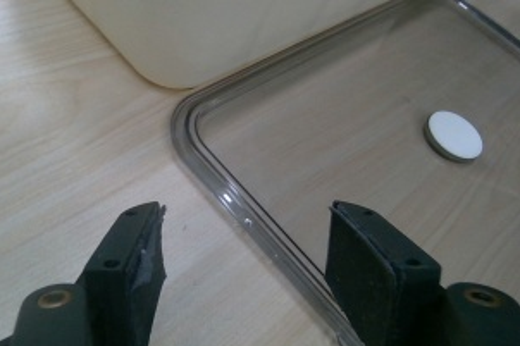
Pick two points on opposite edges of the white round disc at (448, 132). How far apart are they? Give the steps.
Real span ≈ 3.5 cm
Opposite edges: (431, 115), (474, 158)
Span in pixels = sqrt((474 - 431)^2 + (158 - 115)^2) = 61 px
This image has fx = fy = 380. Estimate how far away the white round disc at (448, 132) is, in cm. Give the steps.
Distance = focal length * real span / span in pixels = 380 * 3.5 / 61 = 21.8 cm
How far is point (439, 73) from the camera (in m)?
0.263
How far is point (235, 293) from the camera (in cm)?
15.1
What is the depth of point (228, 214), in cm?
16.8
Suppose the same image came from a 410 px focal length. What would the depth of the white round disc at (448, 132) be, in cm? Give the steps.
Distance = focal length * real span / span in pixels = 410 * 3.5 / 61 = 23.5 cm
